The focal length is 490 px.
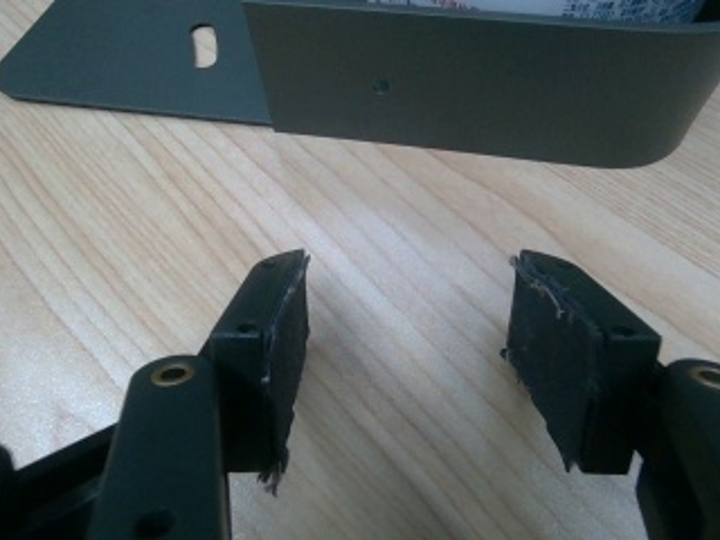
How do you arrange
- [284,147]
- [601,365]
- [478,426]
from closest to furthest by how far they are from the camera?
1. [601,365]
2. [478,426]
3. [284,147]

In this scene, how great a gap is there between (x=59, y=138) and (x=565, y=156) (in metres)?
0.149

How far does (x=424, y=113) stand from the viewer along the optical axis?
0.130 m

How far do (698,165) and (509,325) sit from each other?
8.1cm

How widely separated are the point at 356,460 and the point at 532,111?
0.093 metres

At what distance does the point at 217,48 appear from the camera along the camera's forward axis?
165 mm

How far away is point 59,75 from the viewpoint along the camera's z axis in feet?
0.529

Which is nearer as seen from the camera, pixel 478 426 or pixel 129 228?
pixel 478 426

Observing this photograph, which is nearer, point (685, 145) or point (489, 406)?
point (489, 406)

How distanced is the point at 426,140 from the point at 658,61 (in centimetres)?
5.7

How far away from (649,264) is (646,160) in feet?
0.109

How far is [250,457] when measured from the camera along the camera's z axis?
6.9cm

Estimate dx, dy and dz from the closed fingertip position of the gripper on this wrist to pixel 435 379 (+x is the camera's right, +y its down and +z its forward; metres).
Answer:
(0.007, 0.017, -0.007)

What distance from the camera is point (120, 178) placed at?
13.9 cm

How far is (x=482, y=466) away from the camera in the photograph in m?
0.096

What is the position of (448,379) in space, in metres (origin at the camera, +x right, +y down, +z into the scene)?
(0.019, 0.024, 0.106)

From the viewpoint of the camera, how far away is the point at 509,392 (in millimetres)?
104

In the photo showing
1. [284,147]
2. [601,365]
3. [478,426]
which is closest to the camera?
[601,365]

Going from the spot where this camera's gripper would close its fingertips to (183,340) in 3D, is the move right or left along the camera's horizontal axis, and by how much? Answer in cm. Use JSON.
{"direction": "left", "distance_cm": 5.0}

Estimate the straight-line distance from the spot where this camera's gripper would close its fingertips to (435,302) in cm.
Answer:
0.9

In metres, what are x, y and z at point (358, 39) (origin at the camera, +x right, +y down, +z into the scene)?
(0.000, -0.054, 0.114)

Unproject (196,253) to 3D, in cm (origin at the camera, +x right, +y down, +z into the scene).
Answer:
(-4.2, -0.4, 12.5)

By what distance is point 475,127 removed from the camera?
13.0 centimetres

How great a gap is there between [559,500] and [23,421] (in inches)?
4.39

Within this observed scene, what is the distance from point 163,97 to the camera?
0.153 m

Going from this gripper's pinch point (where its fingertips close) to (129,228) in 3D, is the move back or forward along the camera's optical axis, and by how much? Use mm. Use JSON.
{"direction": "forward", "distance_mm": 18}

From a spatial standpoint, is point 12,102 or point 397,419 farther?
point 12,102
